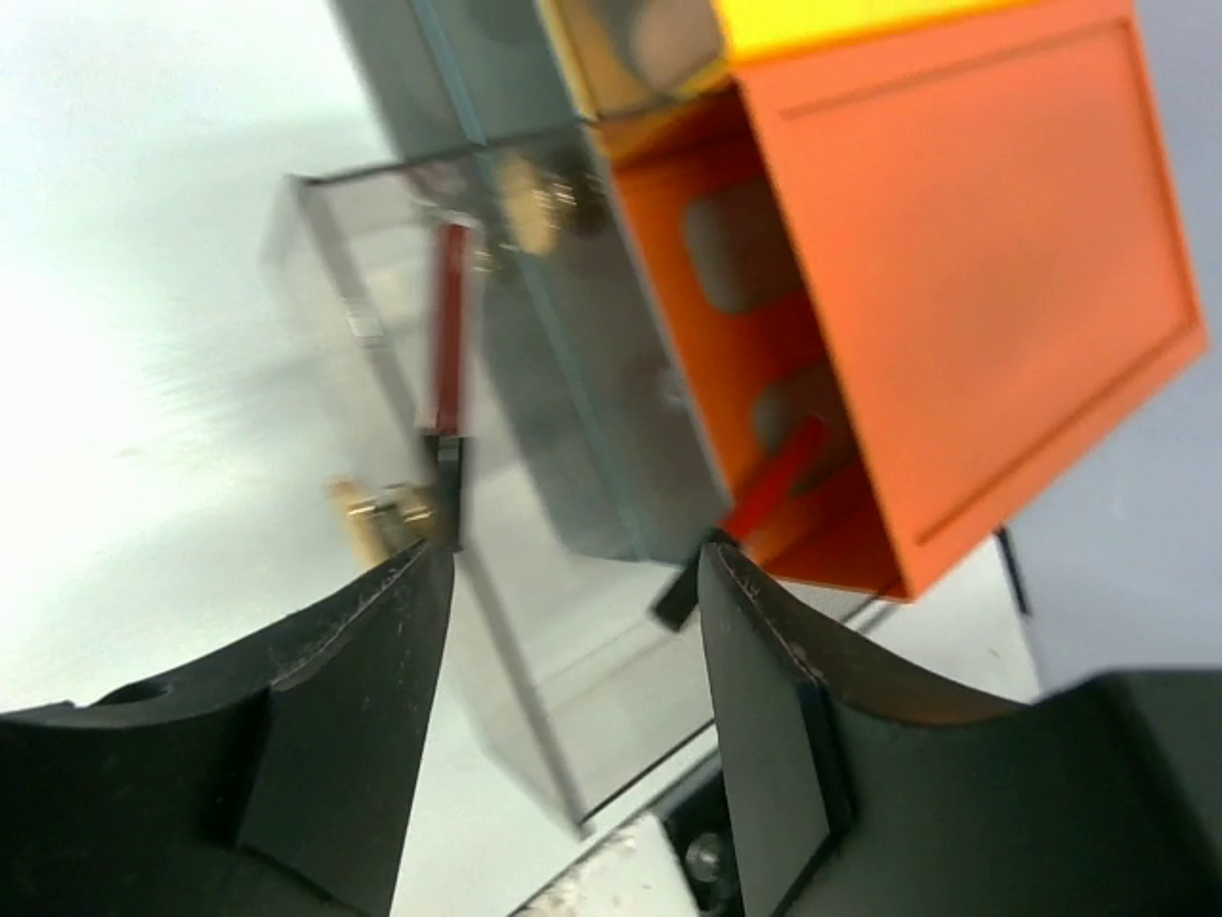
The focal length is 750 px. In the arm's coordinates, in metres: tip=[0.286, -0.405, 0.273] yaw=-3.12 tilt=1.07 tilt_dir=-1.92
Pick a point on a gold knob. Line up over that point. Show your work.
Gold knob: at (382, 512)
Spot straight below the gripper: (306, 539)
Offset right in the image: about -0.024 m (measured in the arm's xy plane; from this camera angle, the point appears right of the landing spot)
Offset up in the image: about 0.009 m
Image right, in the arm's axes = (cos(yaw), sin(yaw)) = (cos(-3.12), sin(-3.12)) = (-1.000, -0.022)
Image up, in the arm's axes = (-sin(yaw), cos(yaw)) = (0.022, -1.000)
Move = offset right * image right + offset up * image up = -0.024 * (-1.000, -0.022) + 0.009 * (0.022, -1.000) = (0.024, -0.008) m
New position = tip + move = (0.286, -0.405) + (0.024, -0.008) = (0.310, -0.413) m
Length of the move = sqrt(0.024^2 + (-0.008)^2) = 0.025 m
Lined up to begin with (within 0.02 m)? 0.025 >= 0.02, so no
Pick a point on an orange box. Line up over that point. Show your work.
Orange box: at (955, 287)
Spot straight below the gripper: (306, 539)
Offset right in the image: about 0.150 m
Offset up in the image: about 0.085 m
Image right, in the arm's axes = (cos(yaw), sin(yaw)) = (cos(-3.12), sin(-3.12)) = (-1.000, -0.022)
Image up, in the arm's axes = (-sin(yaw), cos(yaw)) = (0.022, -1.000)
Move = offset right * image right + offset up * image up = 0.150 * (-1.000, -0.022) + 0.085 * (0.022, -1.000) = (-0.148, -0.088) m
New position = tip + move = (0.286, -0.405) + (-0.148, -0.088) = (0.138, -0.493) m
Length of the move = sqrt((-0.148)^2 + (-0.088)^2) = 0.172 m
Lined up to begin with (within 0.02 m)? 0.172 >= 0.02, so no
